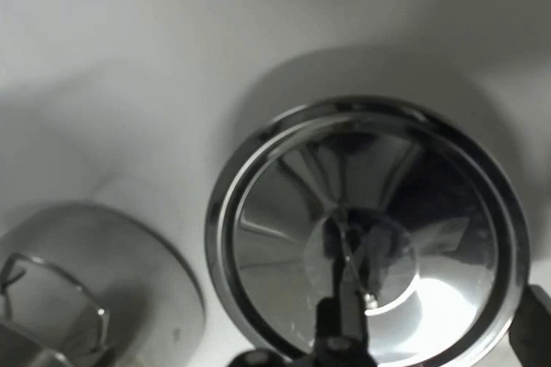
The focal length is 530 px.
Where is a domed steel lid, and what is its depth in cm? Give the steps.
Location: (358, 164)
Endpoints: (212, 197), (527, 273)
Apparent size = √((527 − 212)² + (273 − 197)²) = 324 px
True size ≈ 9.7 cm
Distance = focal length × true size ÷ apparent size = 530 × 9.7 ÷ 324 = 15.9 cm
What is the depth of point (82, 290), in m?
0.165
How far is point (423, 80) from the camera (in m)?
0.154
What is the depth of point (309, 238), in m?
0.160
